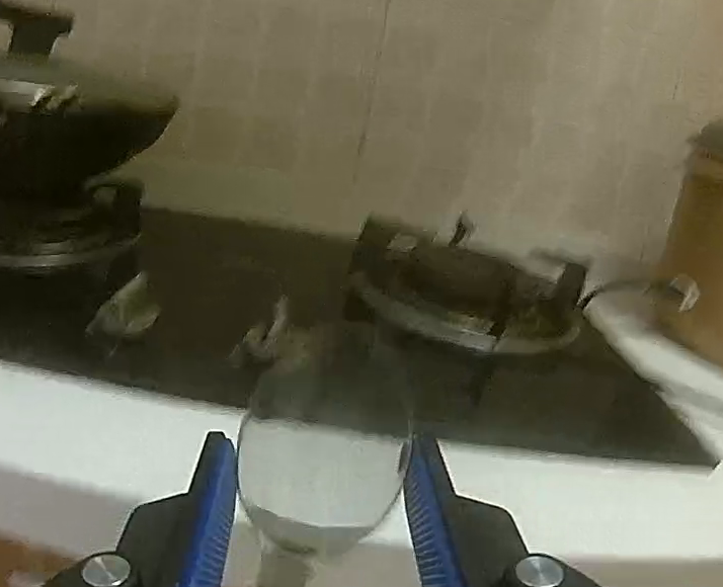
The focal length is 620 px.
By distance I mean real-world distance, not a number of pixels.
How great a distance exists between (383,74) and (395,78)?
0.054ft

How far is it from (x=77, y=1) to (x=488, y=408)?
0.74 metres

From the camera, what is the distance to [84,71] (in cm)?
49.5

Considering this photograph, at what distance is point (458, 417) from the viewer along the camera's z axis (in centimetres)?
38.3

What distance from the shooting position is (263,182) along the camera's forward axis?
2.677 ft

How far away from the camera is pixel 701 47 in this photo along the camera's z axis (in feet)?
2.49

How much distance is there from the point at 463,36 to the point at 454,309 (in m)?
0.42

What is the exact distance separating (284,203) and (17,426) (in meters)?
0.58

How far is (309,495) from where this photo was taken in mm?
126

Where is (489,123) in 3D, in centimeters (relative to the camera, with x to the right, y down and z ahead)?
(17.1, -22.5, 79.7)

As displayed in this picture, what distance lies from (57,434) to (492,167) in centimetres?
67.1

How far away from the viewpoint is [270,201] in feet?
2.70

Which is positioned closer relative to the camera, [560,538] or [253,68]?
[560,538]

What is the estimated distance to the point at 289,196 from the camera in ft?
2.70

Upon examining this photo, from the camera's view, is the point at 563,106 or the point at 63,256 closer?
the point at 63,256

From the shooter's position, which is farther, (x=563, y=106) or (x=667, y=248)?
(x=563, y=106)

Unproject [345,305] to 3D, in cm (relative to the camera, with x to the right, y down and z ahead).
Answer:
(-1.3, 1.0, 52.2)

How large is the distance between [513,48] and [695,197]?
1.032 ft

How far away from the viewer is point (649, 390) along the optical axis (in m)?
0.47

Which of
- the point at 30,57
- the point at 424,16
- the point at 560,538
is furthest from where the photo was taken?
the point at 424,16

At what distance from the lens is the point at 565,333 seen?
0.54 meters

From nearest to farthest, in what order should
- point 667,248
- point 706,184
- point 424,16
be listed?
1. point 706,184
2. point 667,248
3. point 424,16

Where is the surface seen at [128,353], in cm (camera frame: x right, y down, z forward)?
(-14.6, 3.8, 37.2)
